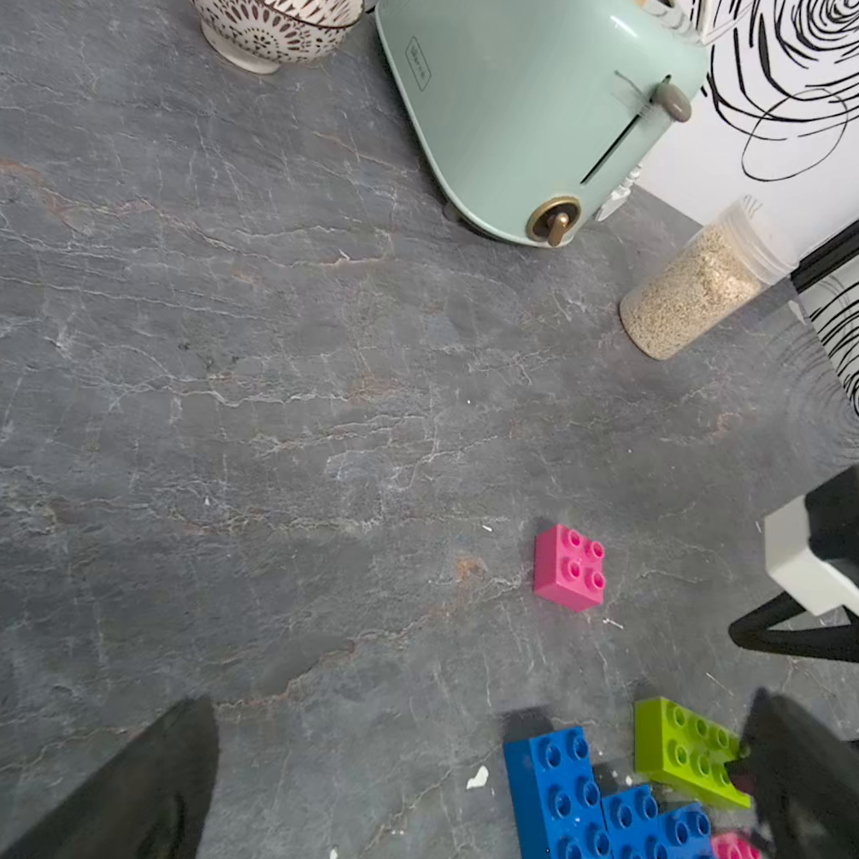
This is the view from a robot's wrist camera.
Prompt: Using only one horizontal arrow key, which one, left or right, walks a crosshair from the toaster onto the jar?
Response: Right

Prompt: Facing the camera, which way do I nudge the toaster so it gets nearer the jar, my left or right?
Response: Left

